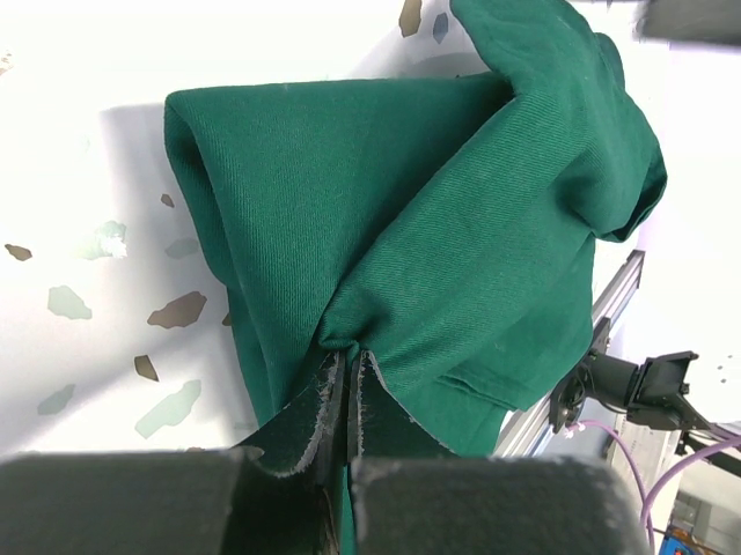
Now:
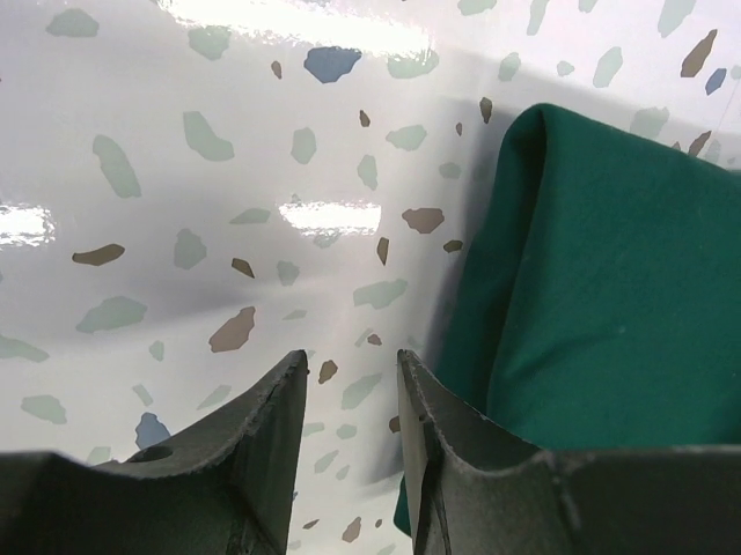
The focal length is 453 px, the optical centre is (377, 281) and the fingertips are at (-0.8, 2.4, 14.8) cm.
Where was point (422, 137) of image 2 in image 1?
[122, 232]
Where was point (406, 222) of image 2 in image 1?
[159, 326]
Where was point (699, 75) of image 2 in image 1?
[422, 28]
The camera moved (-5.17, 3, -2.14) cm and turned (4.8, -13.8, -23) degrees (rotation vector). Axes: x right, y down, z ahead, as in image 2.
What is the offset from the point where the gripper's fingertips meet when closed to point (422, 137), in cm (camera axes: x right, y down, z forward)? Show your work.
Same point in image 1: (122, 232)
Lens distortion: small
With the camera's turn undone = (122, 232) rotated by (-4.8, 13.8, 23) degrees = (278, 206)
Disparity in x = 278 - 422 = -144 px
Pixels from centre = 278 - 377 = -99 px
Depth = (focal length * move right - pixels from centre * move ahead) / disparity = (453 * (-5.17) - (-99) * (-2.14)) / (-144) = (-2342.01 - 211.86) / (-144) = -2553.87 / (-144) = 17.7 cm
Right of the camera = (x - centre x) * depth / focal length = (422 - 377) * 17.7 / 453 = 1.8 cm
Down from the camera = (y - centre y) * depth / focal length = (137 - 281) * 17.7 / 453 = -5.6 cm
From the fingertips = (right, down, depth) - fingertips = (1.8, -5.6, 17.7) - (-0.8, 2.4, 14.8) = (2.6, -8.0, 2.9) cm
Between the fingers? no
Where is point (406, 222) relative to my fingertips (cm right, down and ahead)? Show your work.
Same point in image 1: (159, 326)
Lens distortion: small
With the camera's turn undone = (159, 326) rotated by (-4.8, 13.8, 23) degrees = (271, 297)
Disparity in x = 271 - 406 = -135 px
Pixels from centre = 271 - 377 = -106 px
Depth = (focal length * move right - pixels from centre * move ahead) / disparity = (453 * (-5.17) - (-106) * (-2.14)) / (-135) = (-2342.01 - 226.84) / (-135) = -2568.85 / (-135) = 19.0 cm
Right of the camera = (x - centre x) * depth / focal length = (406 - 377) * 19.0 / 453 = 1.2 cm
Down from the camera = (y - centre y) * depth / focal length = (222 - 281) * 19.0 / 453 = -2.5 cm
From the fingertips = (right, down, depth) - fingertips = (1.2, -2.5, 19.0) - (-0.8, 2.4, 14.8) = (2.0, -4.9, 4.2) cm
Between the fingers? no
